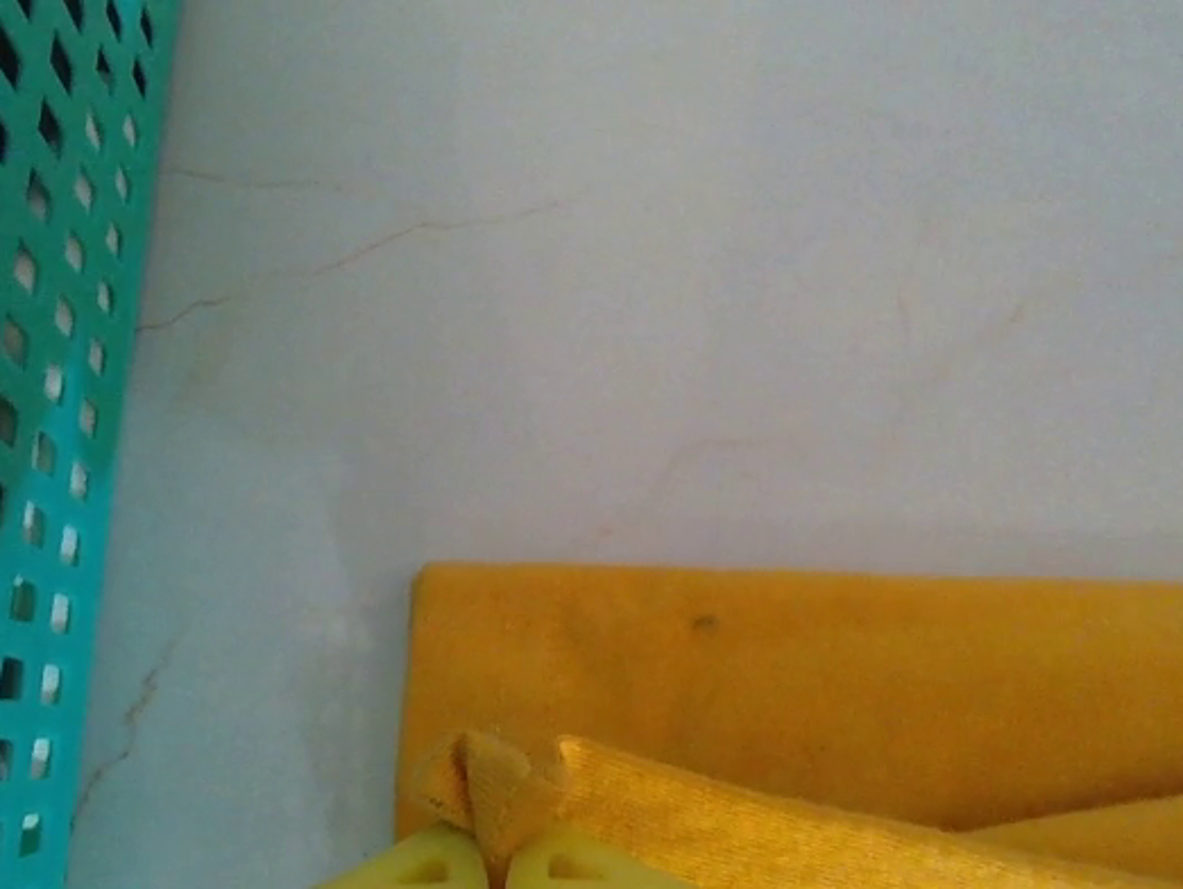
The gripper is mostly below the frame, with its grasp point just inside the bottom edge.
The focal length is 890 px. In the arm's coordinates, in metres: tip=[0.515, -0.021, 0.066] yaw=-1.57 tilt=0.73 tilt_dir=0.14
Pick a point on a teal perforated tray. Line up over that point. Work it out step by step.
Teal perforated tray: pixel (28, 141)
Going straight down, the gripper lands at: (536, 850)
Offset right in the picture: about -0.067 m
Offset up in the picture: about 0.098 m
Picture right, in the arm's axes = (cos(yaw), sin(yaw)) = (cos(-1.57), sin(-1.57)) = (0.001, -1.000)
Picture up, in the arm's axes = (-sin(yaw), cos(yaw)) = (1.000, 0.001)
Move = offset right * picture right + offset up * picture up = -0.067 * (0.001, -1.000) + 0.098 * (1.000, 0.001) = (0.098, 0.067) m
Goal = tip + move = (0.515, -0.021) + (0.098, 0.067) = (0.613, 0.046) m
Distance to move = sqrt(0.098^2 + 0.067^2) = 0.119 m
Already lined up (within 0.02 m)? 0.119 >= 0.02, so no
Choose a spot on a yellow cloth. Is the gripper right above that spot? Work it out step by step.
Yellow cloth: pixel (925, 701)
Going straight down, the gripper lands at: (536, 850)
Offset right in the picture: about 0.057 m
Offset up in the picture: about 0.021 m
Picture right, in the arm's axes = (cos(yaw), sin(yaw)) = (cos(-1.57), sin(-1.57)) = (0.001, -1.000)
Picture up, in the arm's axes = (-sin(yaw), cos(yaw)) = (1.000, 0.001)
Move = offset right * picture right + offset up * picture up = 0.057 * (0.001, -1.000) + 0.021 * (1.000, 0.001) = (0.021, -0.057) m
Goal = tip + move = (0.515, -0.021) + (0.021, -0.057) = (0.536, -0.078) m
Distance to move = sqrt(0.021^2 + (-0.057)^2) = 0.061 m
Lined up (within 0.02 m)? 0.061 >= 0.02, so no
